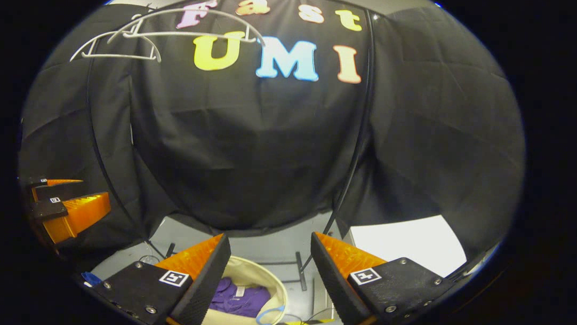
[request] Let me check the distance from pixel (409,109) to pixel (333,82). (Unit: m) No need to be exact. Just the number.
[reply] 0.49
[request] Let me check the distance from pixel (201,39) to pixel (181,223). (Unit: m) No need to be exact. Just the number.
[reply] 1.50
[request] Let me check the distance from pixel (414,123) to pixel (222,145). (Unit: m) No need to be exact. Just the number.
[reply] 1.08
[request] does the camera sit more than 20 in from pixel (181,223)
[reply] yes
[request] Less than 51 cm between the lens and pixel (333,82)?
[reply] no
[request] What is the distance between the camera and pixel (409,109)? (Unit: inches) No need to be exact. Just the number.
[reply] 29
